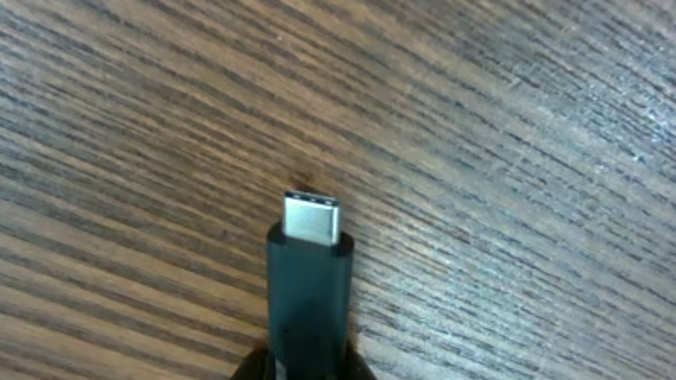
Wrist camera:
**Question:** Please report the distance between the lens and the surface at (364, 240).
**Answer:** 0.084 m, roughly.

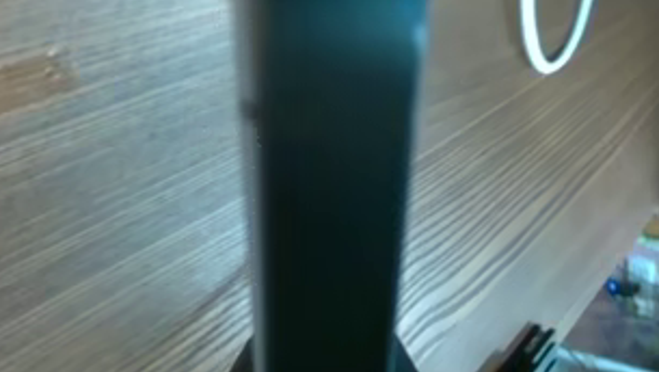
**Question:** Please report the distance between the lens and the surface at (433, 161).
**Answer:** 0.474 m, roughly.

